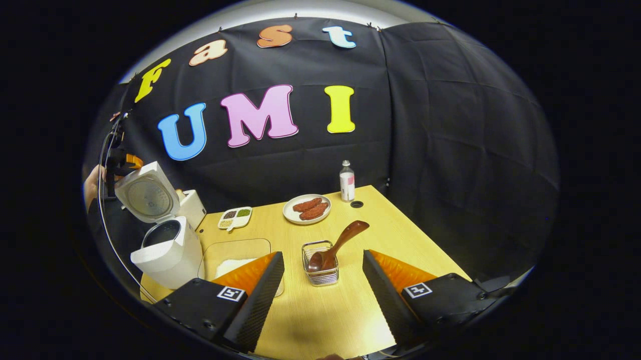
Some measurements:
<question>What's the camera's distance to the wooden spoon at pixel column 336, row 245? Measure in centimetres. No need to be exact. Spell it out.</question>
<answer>Thirty centimetres.</answer>
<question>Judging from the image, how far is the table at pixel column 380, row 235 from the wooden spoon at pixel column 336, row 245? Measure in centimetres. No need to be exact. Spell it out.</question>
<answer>Twenty-three centimetres.</answer>
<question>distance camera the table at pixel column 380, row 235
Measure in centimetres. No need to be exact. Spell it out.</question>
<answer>Forty-seven centimetres.</answer>
